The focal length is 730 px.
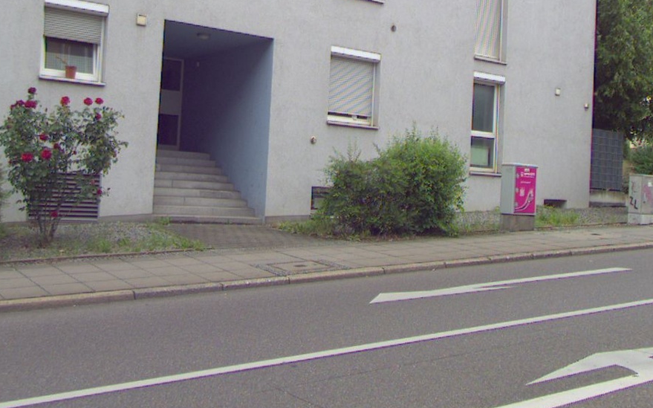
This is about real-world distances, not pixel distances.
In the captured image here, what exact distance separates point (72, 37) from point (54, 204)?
4764 millimetres

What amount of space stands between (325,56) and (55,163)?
23.0 feet

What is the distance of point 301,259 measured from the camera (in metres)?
10.3

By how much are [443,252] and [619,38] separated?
522 inches

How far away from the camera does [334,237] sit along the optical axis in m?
12.6

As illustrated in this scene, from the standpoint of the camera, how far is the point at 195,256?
10122 millimetres

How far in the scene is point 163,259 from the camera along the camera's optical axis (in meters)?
9.70

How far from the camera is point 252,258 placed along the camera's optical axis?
1024 cm

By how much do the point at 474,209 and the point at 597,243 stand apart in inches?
170

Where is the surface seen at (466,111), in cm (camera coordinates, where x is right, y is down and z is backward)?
(338, -222, -1846)

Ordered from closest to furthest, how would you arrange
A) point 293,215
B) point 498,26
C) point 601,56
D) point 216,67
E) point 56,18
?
point 56,18 → point 293,215 → point 216,67 → point 498,26 → point 601,56

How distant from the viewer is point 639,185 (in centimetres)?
1790

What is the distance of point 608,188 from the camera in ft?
74.2

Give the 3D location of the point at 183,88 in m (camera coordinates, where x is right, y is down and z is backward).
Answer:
(-3.57, -2.76, -17.74)

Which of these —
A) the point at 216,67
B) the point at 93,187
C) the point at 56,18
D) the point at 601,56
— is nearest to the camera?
the point at 93,187

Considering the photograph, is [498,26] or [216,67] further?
[498,26]

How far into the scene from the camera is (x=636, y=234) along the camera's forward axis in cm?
1465

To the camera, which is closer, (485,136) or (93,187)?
(93,187)

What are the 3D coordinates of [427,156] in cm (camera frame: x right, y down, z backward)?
(181, -86, -1380)

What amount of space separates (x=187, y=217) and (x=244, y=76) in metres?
3.43

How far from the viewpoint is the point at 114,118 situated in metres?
12.8

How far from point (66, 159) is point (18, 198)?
1056mm

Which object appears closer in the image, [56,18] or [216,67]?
[56,18]
